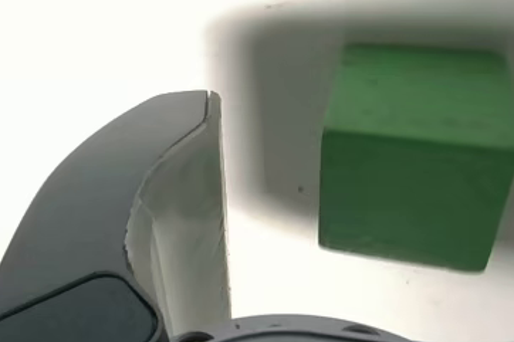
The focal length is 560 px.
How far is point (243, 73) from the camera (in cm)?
16.6
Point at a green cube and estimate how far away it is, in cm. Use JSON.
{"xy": [419, 162], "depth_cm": 11.9}
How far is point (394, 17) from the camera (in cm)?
14.2
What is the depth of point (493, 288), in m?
0.190
